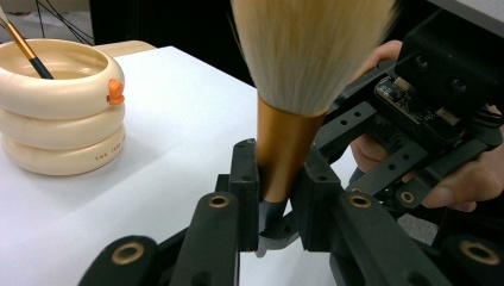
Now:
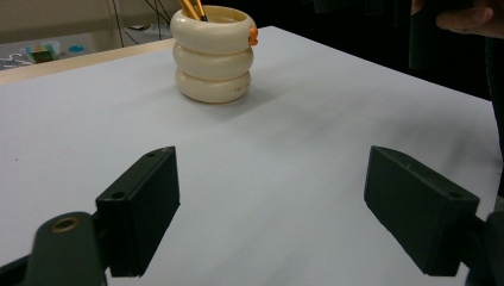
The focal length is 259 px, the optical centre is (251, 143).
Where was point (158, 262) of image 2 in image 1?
out of view
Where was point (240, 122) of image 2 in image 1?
[103, 203]
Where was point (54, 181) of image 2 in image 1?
out of view
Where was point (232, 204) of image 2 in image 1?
out of view
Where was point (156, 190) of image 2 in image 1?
on the gripper
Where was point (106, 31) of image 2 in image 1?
out of view
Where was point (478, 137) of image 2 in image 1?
hidden
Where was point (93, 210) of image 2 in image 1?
out of view
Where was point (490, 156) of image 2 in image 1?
hidden
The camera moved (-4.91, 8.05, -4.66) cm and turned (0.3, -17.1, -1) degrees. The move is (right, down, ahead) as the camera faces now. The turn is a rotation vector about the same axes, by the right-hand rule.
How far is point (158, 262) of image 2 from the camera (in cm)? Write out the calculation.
Same point in image 1: out of view, so can't triangulate
Estimated depth ≈ 17.5 cm
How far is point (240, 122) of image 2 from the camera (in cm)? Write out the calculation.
Same point in image 1: (103, 203)
Lens distortion: small
Corrected for the turn = (103, 203) rotated by (-0.3, 17.1, 1) degrees = (192, 196)
Parallax in y = 196 − 122 = 74 px
Pixels from centre = 196 − 143 = 53 px
Depth = (focal length × move down − pixels from centre × move ahead) / parallax = (259 × 8.05 − 53 × (-4.66)) / 74 = (2084.95 − (-246.98)) / 74 = 2331.93 / 74 = 31.5 cm
